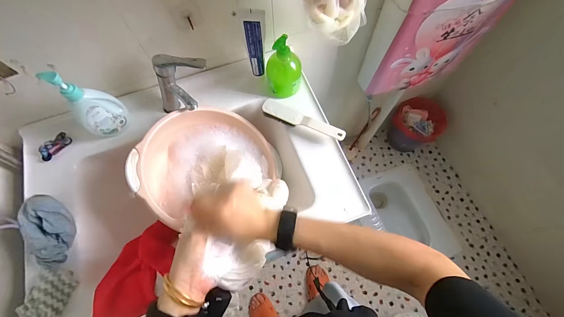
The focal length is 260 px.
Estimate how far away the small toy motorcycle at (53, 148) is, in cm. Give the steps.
Edges: (41, 159), (69, 136)
Physical size across the line of sight ≈ 8.5 cm
Apparent size = sqrt((69 - 41)^2 + (159 - 136)^2) = 36 px
Depth = focal length * physical size / apparent size = 260 * 8.5 / 36 = 61.4 cm
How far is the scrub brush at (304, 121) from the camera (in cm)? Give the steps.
Edges: (263, 103), (344, 139)
Physical size across the line of sight ≈ 21.1 cm
Apparent size = sqrt((344 - 263)^2 + (139 - 103)^2) = 89 px
Depth = focal length * physical size / apparent size = 260 * 21.1 / 89 = 61.6 cm
